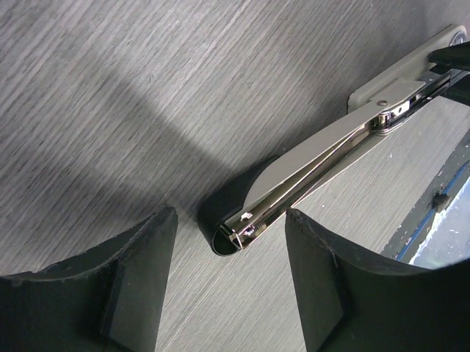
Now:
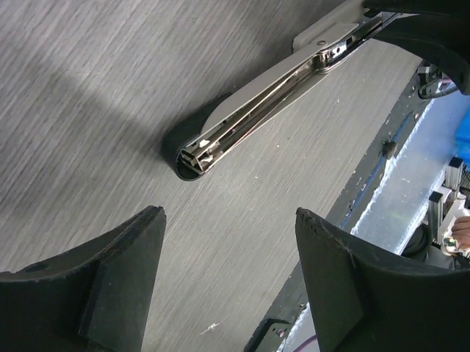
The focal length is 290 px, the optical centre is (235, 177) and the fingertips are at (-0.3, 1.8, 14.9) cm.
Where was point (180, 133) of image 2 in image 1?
[222, 201]
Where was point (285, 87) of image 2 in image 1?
[337, 152]
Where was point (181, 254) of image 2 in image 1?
[211, 319]
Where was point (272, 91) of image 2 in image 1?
[324, 158]
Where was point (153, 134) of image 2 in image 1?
[195, 203]
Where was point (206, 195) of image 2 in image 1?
[243, 261]
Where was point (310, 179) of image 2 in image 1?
[353, 236]
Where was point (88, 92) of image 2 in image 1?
[131, 164]
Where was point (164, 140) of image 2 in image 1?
[204, 205]
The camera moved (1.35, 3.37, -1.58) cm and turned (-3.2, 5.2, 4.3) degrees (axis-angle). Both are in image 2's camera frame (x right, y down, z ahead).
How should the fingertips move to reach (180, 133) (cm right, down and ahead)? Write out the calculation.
In image 1: (222, 201)
Lens distortion: small
Corrected for the turn = (222, 201) rotated by (3.2, -5.2, -4.3) degrees = (197, 187)
Parallax in y = 187 - 133 = 54 px
Pixels from centre = 187 - 177 = 10 px
Depth = (focal length · move down - pixels from centre · move ahead) / parallax = (290 · 3.37 - 10 · (-1.58)) / 54 = (977.3 - (-15.8)) / 54 = 993.1 / 54 = 18.4 cm
Right of the camera = (x - centre x) · depth / focal length = (180 - 235) · 18.4 / 290 = -3.5 cm
Down from the camera = (y - centre y) · depth / focal length = (133 - 177) · 18.4 / 290 = -2.8 cm
Offset = (right, down, depth) - fingertips = (-3.5, -2.8, 18.4) - (-0.3, 1.8, 14.9) = (-3.2, -4.6, 3.5) cm
Between the fingers? no
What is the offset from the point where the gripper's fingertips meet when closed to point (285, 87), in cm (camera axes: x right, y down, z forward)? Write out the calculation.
In image 1: (337, 152)
Lens distortion: small
Corrected for the turn = (337, 152) rotated by (3.2, -5.2, -4.3) degrees = (306, 130)
Parallax in y = 130 - 87 = 43 px
Pixels from centre = 130 - 177 = -47 px
Depth = (focal length · move down - pixels from centre · move ahead) / parallax = (290 · 3.37 - (-47) · (-1.58)) / 43 = (977.3 - 74.26) / 43 = 903.04 / 43 = 21.0 cm
Right of the camera = (x - centre x) · depth / focal length = (285 - 235) · 21.0 / 290 = 3.6 cm
Down from the camera = (y - centre y) · depth / focal length = (87 - 177) · 21.0 / 290 = -6.5 cm
Offset = (right, down, depth) - fingertips = (3.6, -6.5, 21.0) - (-0.3, 1.8, 14.9) = (3.9, -8.3, 6.1) cm
Between the fingers? no
